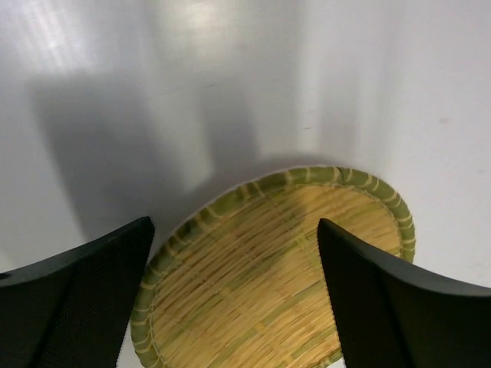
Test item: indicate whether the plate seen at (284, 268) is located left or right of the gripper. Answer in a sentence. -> Compared with the jaws, the plate seen at (284, 268) is off to the right.
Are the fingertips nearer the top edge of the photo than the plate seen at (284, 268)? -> Yes.
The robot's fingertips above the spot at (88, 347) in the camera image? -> Yes.
